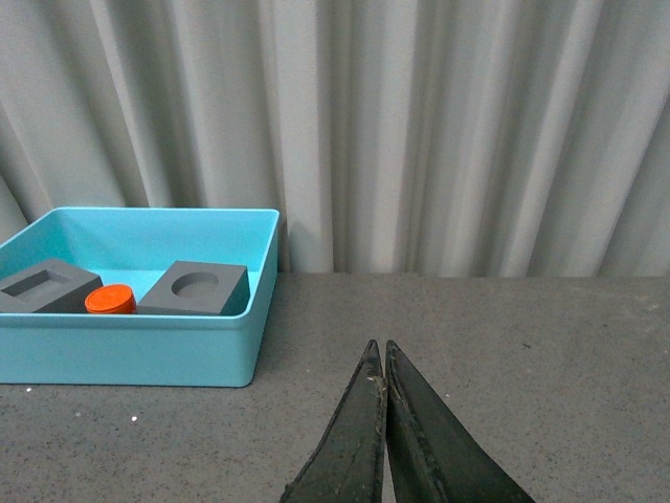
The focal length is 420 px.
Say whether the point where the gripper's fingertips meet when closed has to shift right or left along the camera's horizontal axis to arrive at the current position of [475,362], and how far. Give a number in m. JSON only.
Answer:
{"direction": "right", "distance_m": 0.152}

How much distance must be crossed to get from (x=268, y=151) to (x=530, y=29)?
14.16 inches

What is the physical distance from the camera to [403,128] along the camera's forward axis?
53.5cm

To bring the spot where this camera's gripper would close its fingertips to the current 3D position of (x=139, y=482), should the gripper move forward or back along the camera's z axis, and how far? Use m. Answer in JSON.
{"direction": "forward", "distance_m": 0.246}

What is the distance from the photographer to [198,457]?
0.367 meters

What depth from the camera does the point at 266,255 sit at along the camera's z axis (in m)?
0.491

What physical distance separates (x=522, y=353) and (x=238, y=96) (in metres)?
0.471

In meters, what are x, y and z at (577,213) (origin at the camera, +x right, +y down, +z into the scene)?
(0.359, -0.064, 0.615)

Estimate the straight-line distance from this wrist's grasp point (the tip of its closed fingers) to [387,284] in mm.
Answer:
520

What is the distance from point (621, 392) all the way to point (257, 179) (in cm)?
51.1

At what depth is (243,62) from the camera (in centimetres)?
51.4

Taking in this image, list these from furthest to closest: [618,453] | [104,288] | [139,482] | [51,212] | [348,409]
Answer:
[51,212]
[104,288]
[618,453]
[139,482]
[348,409]

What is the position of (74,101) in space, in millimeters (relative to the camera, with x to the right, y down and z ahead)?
(-325, -193, 514)

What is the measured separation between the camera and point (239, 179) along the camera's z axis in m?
0.587

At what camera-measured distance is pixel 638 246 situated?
0.641m

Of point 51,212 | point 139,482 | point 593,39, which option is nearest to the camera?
point 139,482

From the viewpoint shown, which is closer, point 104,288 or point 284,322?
point 104,288

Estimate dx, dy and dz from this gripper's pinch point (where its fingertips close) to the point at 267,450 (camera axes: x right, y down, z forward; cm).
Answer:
(-6.9, 15.2, 27.5)

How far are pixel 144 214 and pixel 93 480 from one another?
1.153ft

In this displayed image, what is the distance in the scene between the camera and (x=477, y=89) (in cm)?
51.6

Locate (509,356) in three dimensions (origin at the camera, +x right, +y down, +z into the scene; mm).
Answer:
(202, 117, 482)

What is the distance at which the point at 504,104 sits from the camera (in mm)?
519

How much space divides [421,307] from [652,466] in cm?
28.4

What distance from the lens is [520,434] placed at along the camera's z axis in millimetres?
391

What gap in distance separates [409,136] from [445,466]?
0.528 m

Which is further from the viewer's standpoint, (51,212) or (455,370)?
(51,212)
